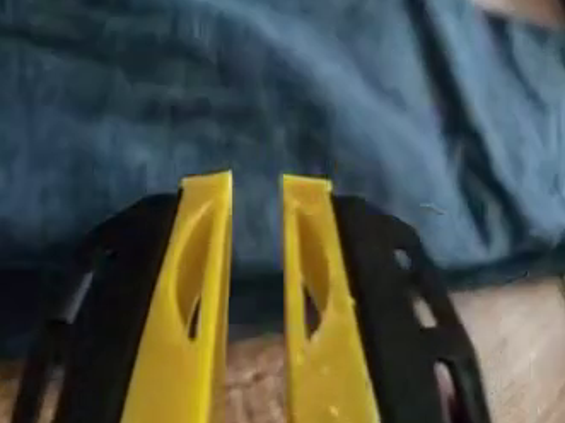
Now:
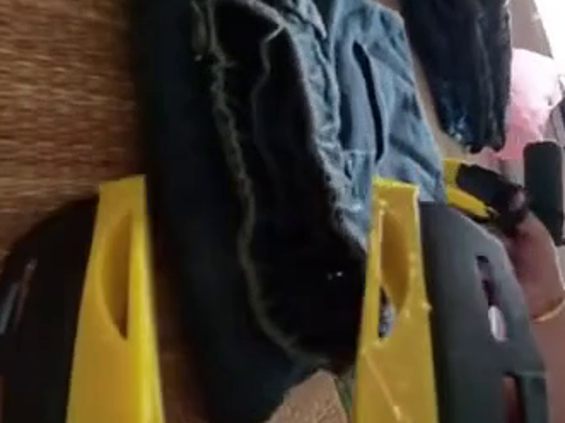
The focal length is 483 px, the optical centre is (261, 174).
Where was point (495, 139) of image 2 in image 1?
out of view
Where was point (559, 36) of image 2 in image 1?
out of view
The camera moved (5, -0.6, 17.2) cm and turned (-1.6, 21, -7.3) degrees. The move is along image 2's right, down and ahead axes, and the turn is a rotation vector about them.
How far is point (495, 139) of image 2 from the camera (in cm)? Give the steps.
In image 1: out of view, so can't triangulate
Estimated depth ~ 105.6 cm
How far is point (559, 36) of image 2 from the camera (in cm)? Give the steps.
In image 1: out of view, so can't triangulate
Estimated depth ~ 215.0 cm
